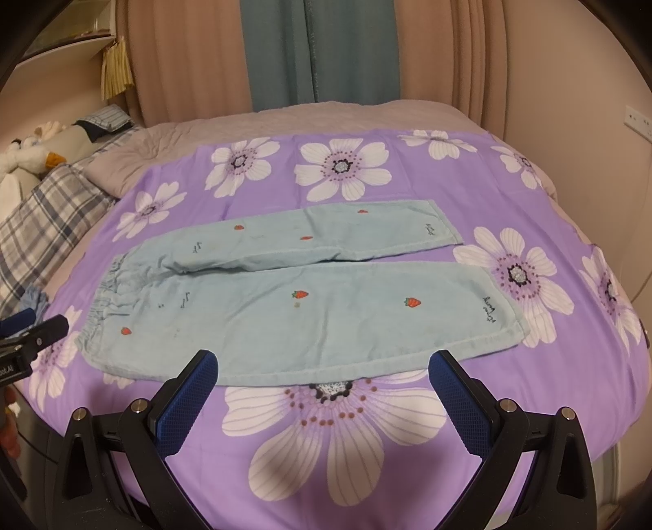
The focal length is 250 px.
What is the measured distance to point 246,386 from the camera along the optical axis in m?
0.246

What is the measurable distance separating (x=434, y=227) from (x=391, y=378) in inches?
11.40

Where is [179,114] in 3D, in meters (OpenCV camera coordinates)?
(-0.901, -1.022, 1.113)

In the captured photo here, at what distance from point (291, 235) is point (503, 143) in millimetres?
806

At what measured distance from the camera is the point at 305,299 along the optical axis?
0.322m

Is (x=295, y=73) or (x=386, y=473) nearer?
(x=386, y=473)

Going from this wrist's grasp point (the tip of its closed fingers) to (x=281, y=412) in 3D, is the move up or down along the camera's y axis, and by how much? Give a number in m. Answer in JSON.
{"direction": "down", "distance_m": 0.095}

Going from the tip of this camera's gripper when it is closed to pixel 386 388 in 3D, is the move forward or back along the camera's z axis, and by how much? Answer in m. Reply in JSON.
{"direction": "forward", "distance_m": 0.106}

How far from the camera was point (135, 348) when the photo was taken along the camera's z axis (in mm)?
281

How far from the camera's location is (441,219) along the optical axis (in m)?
0.429

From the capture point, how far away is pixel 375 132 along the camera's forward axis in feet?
2.027

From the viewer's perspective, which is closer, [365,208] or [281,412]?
[281,412]

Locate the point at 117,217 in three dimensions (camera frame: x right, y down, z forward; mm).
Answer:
(-646, -193, 565)

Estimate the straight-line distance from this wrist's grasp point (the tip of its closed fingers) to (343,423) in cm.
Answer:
13.1

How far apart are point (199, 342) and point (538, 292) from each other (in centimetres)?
49.6

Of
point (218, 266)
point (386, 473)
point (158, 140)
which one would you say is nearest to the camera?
point (386, 473)

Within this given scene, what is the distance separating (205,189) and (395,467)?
732 millimetres

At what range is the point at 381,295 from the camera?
322 millimetres

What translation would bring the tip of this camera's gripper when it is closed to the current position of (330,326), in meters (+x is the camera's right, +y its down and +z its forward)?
(0.005, 0.018, 0.164)

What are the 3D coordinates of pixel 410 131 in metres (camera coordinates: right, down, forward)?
(0.269, -0.469, 0.663)

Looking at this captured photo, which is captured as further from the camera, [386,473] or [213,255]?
[213,255]

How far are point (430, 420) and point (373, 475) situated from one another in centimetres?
7.7

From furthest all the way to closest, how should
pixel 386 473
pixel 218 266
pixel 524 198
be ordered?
pixel 524 198
pixel 218 266
pixel 386 473

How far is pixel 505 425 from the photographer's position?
52 millimetres

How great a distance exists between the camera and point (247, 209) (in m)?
0.510

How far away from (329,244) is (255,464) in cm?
30.7

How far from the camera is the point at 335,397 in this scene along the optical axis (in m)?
0.233
